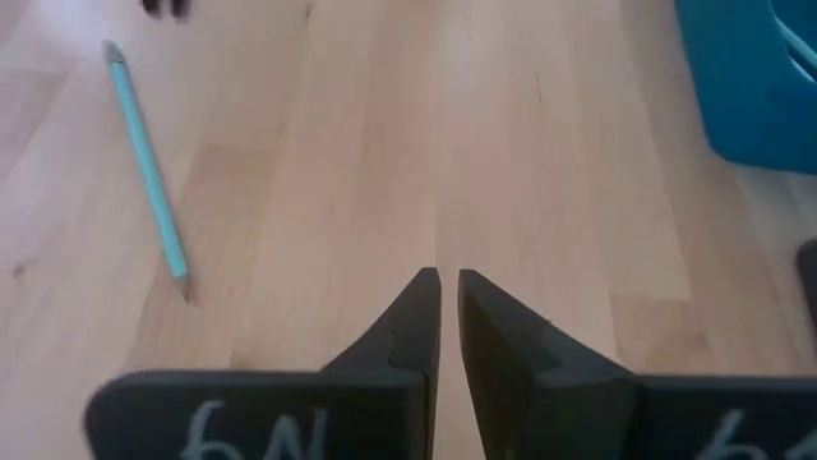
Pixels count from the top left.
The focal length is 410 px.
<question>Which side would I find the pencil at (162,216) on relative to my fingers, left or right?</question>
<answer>left</answer>
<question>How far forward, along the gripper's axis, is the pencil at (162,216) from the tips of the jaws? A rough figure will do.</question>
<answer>approx. 10 cm</answer>
